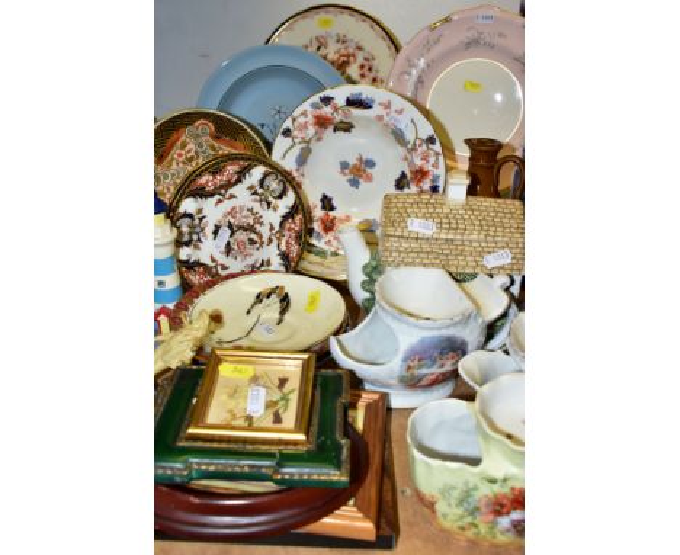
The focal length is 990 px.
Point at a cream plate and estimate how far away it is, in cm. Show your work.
Pixel: (358, 156)
Edge pixels: (291, 172), (436, 135)
Size in the image = sqrt((436 - 291)**2 + (172 - 135)**2) = 150 px
Actual size ~ 19.4 cm
Distance from the camera = focal length * actual size / size in the image = 990 * 19.4 / 150 = 128.0 cm
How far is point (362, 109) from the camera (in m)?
1.251
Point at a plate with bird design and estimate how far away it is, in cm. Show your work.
Pixel: (266, 311)
Edge pixels: (173, 310), (345, 313)
Size in the image = sqrt((345 - 173)**2 + (313 - 310)**2) = 172 px
Actual size ~ 20.1 cm
Distance from the camera = focal length * actual size / size in the image = 990 * 20.1 / 172 = 115.7 cm
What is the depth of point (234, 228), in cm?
121.4
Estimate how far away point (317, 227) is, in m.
1.305
